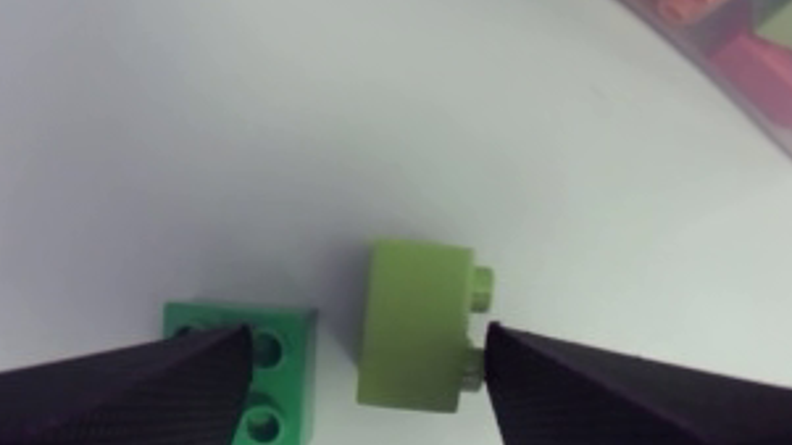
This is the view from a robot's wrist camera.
Estimate the light green brick located at (419, 325)'s real width, not how big it looks in the image. A rough figure will do. Tell me briefly.
Something like 2 cm.
Let me know the length of the light green brick located at (419, 325). A rough figure will do. Tell me briefly.
Looks like 3 cm.
Please estimate how far the light green brick located at (419, 325) lies from the dark green four-stud brick located at (288, 391). A rough figure will do. Tell me briefly.
I get 3 cm.
camera to the light green brick located at (419, 325) distance pls
A rough figure will do. Tell me briefly.
That's 11 cm.
